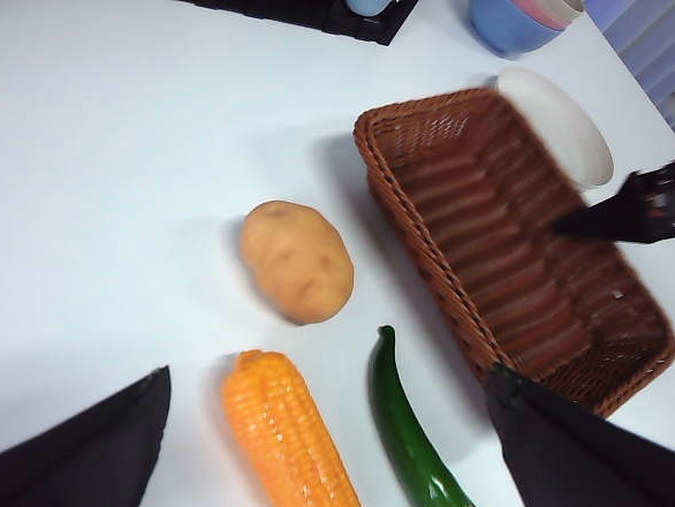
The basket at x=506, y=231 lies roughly 42 cm from the fingertips.
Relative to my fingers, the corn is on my left.
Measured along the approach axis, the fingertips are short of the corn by 11 cm.
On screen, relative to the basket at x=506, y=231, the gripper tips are lower.
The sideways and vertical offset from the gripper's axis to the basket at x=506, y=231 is 17 cm right and 6 cm down.
